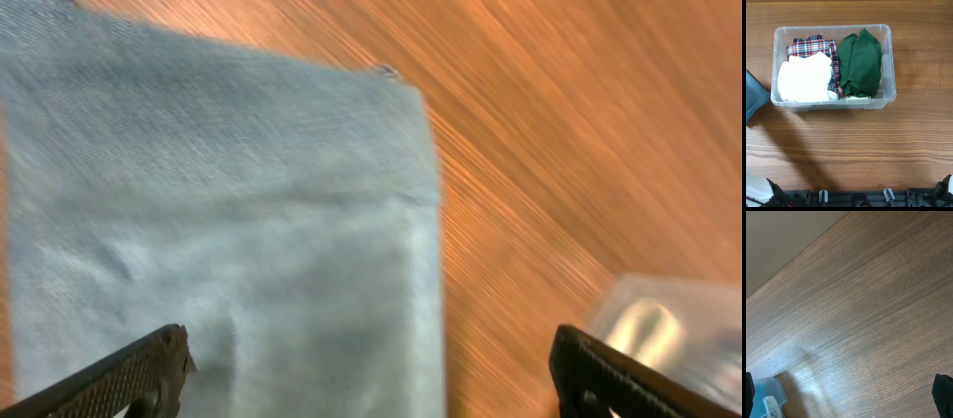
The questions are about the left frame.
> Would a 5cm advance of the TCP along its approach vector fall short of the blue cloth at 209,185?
Yes.
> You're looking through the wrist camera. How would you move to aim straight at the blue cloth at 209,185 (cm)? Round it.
8cm left, then 0cm up.
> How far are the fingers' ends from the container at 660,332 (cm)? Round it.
23cm.
